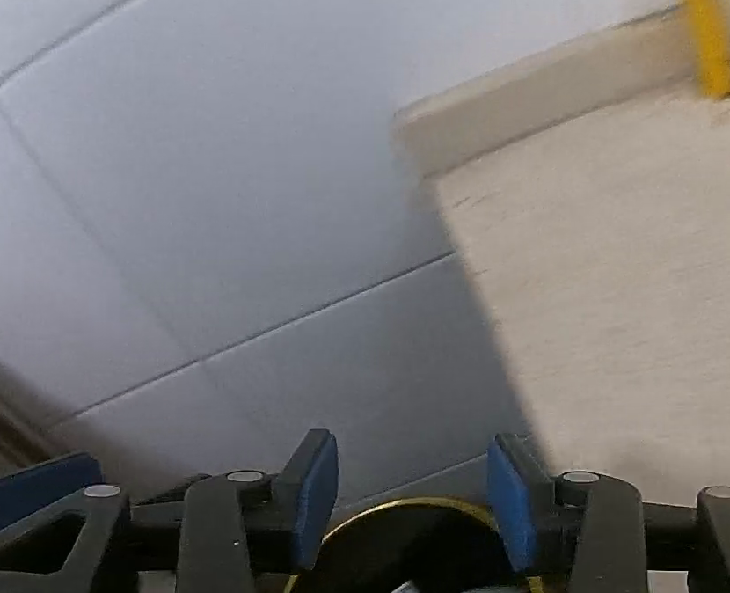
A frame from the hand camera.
Question: What is the depth separation between pixel 194,560 and pixel 459,377, the farther of the two? Answer in centimetres. Just the number.
Answer: 47.1

Question: Depth reading at pixel 621,212? Answer in centimetres. Just the number.
Answer: 32.0

Question: distance camera pixel 718,253
Answer in centimetres. Just the number.
Answer: 27.5

Question: How far would I have to move to get from pixel 194,560 to pixel 718,253 in a straight line? Answer in centimetres. Just the number.
Answer: 27.9

